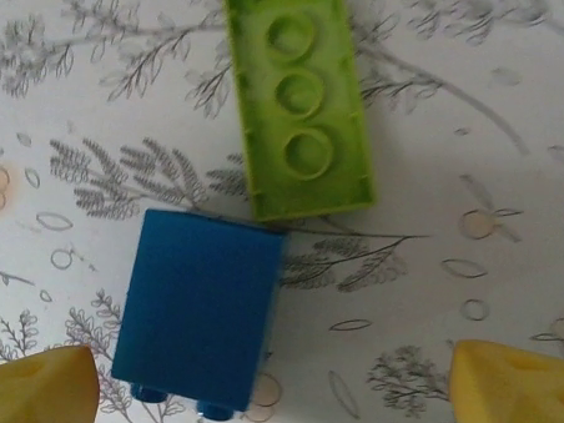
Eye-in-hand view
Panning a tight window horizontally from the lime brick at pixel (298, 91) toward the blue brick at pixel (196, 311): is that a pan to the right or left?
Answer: Left
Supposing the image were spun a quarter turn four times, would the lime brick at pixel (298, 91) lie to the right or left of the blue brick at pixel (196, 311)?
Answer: Right
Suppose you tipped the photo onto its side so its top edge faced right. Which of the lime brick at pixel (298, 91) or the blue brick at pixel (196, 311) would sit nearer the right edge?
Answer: The lime brick
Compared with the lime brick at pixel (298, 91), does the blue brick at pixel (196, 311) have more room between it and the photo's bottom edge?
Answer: No
